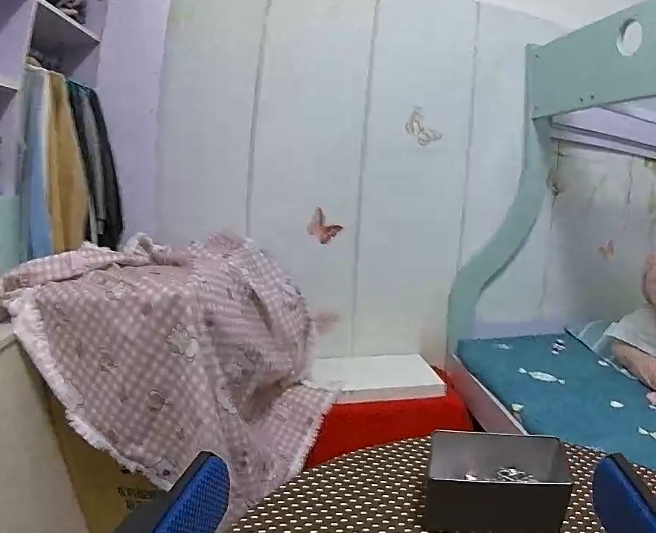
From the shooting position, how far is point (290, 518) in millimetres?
416

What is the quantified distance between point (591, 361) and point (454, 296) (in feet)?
1.957

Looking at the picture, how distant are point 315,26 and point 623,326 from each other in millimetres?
1595

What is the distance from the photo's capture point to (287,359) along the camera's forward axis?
1370 millimetres

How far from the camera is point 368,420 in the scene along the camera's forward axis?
55.02 inches

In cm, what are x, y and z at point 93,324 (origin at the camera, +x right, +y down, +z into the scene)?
(-50.9, 10.6, 88.6)

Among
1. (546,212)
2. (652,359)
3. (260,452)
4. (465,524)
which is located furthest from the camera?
(546,212)

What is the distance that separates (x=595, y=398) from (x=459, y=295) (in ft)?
2.197

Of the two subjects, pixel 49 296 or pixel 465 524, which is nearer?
pixel 465 524

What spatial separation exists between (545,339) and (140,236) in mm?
1574

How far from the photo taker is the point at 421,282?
171.8cm

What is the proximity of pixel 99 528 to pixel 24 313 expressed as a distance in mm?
617

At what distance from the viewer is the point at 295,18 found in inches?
59.76

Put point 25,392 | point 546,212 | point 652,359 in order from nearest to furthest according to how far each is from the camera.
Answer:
point 25,392 < point 652,359 < point 546,212

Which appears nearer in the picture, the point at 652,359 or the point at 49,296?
the point at 49,296

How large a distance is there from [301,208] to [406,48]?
2.357ft

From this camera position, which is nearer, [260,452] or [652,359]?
[260,452]

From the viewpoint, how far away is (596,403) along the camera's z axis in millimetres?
1170

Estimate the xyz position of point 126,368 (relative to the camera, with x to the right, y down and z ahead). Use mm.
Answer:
(-435, 199, 888)

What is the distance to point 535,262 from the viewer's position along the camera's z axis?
67.99 inches

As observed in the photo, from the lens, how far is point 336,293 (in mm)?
1701

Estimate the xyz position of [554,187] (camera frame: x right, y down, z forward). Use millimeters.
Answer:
(900, -347, 1681)

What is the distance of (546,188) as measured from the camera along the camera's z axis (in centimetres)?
168.0
